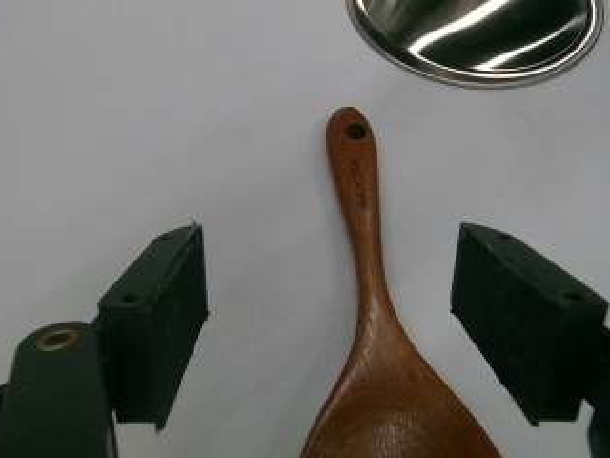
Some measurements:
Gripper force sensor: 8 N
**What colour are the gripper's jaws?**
The gripper's jaws are black.

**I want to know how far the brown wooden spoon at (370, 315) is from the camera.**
About 16.4 centimetres.

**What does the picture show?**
A brown wooden utensil lies on a pale surface between two dark gripper jaws, with part of a shiny, rounded metal object at the top.

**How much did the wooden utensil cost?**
I can't tell its price from the photo.

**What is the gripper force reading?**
The gripper force reading is 8 N.

